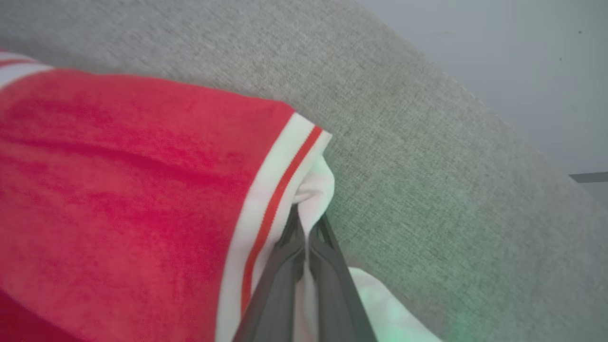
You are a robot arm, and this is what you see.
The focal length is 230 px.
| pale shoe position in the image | No pale shoe visible |
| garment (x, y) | (x=118, y=180) |
